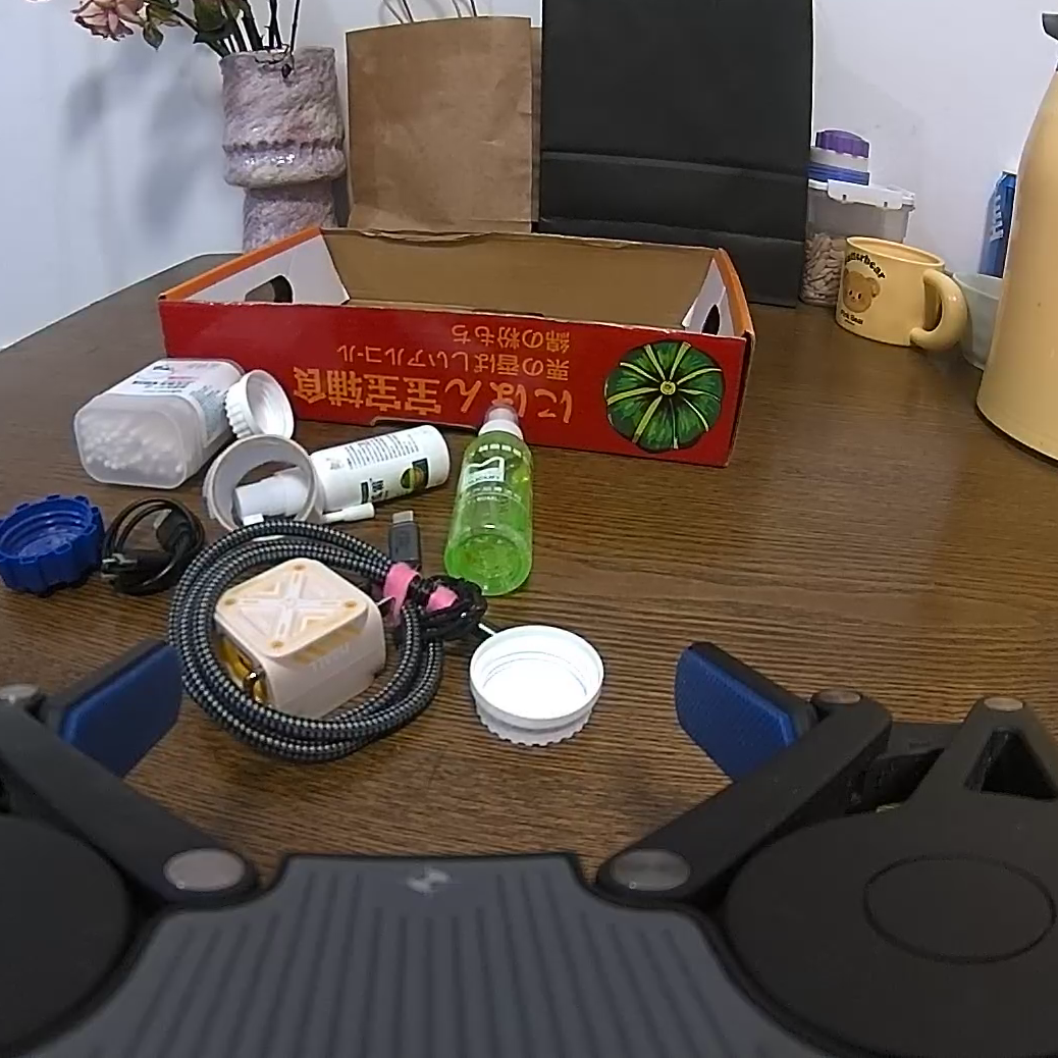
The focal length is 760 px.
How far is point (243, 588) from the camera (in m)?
0.238
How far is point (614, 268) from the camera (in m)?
0.555
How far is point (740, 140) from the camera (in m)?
0.600
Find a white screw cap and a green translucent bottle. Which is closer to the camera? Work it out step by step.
White screw cap: pixel (536, 684), depth ≈ 22.2 cm
Green translucent bottle: pixel (489, 513), depth ≈ 28.0 cm
Compare the depths: 22.2 < 28.0
Answer: white screw cap
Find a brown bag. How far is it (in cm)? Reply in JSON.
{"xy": [439, 120], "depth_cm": 71.7}
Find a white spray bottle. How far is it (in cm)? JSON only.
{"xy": [379, 471], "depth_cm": 33.1}
